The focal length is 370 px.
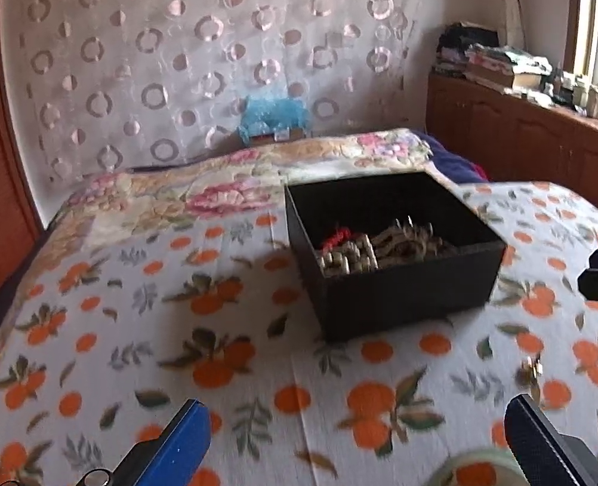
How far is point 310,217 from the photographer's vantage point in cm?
30.7

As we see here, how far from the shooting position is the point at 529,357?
0.654 ft

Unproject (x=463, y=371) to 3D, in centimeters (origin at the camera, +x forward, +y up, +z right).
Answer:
(19.8, -7.7, 10.0)

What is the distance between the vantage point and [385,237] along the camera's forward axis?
0.904ft

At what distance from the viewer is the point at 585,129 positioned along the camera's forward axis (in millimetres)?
1064

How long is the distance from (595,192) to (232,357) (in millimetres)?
1473

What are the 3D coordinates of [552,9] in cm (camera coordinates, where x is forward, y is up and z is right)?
(135.4, 137.3, 127.4)

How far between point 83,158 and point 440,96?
6.916 ft

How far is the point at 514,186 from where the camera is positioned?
1.351 feet

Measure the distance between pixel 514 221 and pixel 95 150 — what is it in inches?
82.79

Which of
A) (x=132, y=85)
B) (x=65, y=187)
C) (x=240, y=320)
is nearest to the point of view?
(x=240, y=320)

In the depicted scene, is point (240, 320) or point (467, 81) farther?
point (467, 81)

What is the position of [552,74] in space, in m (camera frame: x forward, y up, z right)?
(1.434, 0.944, 1.244)

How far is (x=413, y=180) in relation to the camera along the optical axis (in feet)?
1.024

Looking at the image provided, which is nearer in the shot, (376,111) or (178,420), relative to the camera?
(178,420)

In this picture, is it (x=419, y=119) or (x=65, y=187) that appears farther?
(x=419, y=119)

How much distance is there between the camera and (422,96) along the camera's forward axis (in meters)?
2.102

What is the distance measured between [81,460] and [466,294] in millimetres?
274

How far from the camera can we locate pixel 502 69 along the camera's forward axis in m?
1.442

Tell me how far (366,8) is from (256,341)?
2.106 meters

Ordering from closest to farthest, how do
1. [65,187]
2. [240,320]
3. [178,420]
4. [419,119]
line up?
[178,420]
[240,320]
[65,187]
[419,119]

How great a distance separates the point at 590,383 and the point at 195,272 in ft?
1.036

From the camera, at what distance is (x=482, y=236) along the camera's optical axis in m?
0.238
